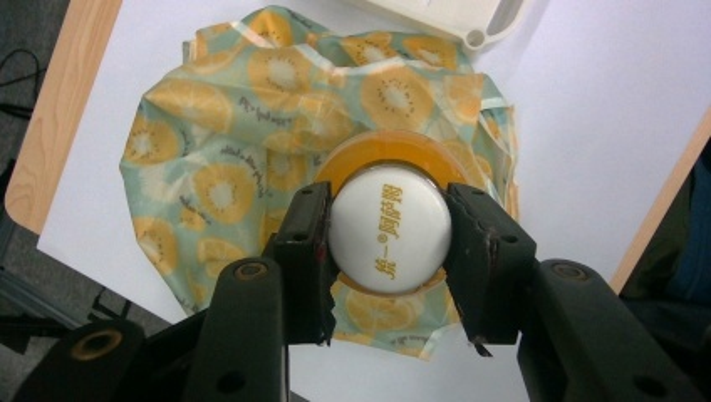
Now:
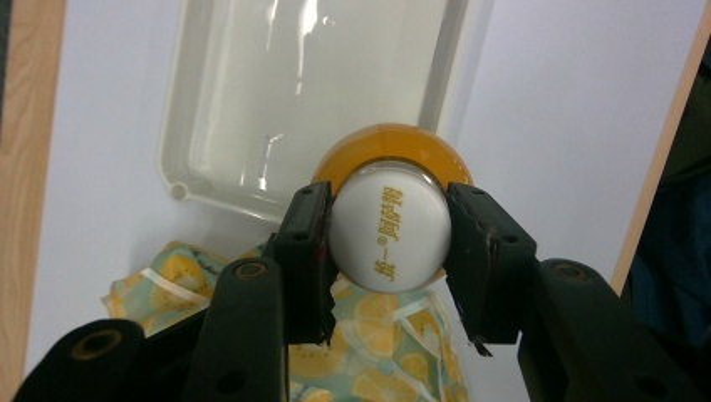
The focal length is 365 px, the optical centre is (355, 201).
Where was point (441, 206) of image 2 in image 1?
moved
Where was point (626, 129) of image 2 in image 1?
out of view
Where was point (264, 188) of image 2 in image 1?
out of view
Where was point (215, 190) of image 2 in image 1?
out of view
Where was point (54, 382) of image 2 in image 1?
on the gripper
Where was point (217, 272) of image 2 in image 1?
[310, 27]
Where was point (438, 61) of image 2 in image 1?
out of view
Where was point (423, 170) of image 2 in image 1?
moved
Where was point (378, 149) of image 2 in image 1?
moved
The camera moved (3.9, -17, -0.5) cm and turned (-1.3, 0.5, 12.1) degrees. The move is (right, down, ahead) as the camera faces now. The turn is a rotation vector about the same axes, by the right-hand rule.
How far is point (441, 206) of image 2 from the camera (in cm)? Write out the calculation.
Match in image 1: it moved, so can't triangulate
Depth: about 9.1 cm
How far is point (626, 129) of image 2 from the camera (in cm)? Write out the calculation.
Match in image 1: out of view, so can't triangulate
Depth: about 26.9 cm
